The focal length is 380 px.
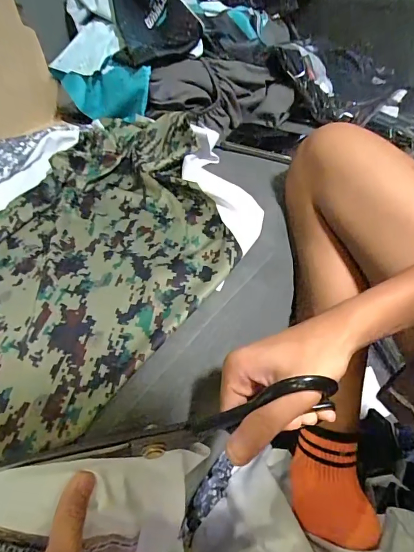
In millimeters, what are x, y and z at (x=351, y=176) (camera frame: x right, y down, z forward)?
(152, -105, 403)

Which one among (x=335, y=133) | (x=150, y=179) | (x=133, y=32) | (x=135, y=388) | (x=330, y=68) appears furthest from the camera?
(x=330, y=68)

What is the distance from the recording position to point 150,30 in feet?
1.830

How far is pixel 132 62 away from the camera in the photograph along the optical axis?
56.7cm

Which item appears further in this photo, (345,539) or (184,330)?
(345,539)

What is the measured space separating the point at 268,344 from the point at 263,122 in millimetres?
444

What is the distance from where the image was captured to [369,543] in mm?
423

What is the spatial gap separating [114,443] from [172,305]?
0.418ft

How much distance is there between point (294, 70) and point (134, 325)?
0.476 m

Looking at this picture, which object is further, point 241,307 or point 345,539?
point 345,539

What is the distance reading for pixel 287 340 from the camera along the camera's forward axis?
27.0 cm

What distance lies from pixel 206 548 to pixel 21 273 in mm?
374

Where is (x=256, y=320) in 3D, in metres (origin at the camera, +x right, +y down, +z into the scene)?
(0.051, 0.045, 0.390)

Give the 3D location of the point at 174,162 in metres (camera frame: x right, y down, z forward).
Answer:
(-0.044, -0.154, 0.520)

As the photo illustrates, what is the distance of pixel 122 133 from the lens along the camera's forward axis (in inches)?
22.97

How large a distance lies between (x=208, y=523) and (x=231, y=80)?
600mm

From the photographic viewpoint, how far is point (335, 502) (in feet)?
1.447

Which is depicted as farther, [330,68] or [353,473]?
[330,68]

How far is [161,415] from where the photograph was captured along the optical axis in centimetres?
30.9

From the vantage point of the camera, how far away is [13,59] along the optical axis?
0.569m

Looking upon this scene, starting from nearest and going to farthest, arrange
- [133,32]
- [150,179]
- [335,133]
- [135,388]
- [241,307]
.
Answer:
[135,388] → [241,307] → [335,133] → [150,179] → [133,32]

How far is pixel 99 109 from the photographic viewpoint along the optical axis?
61.3 centimetres

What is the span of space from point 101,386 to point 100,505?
0.079 meters
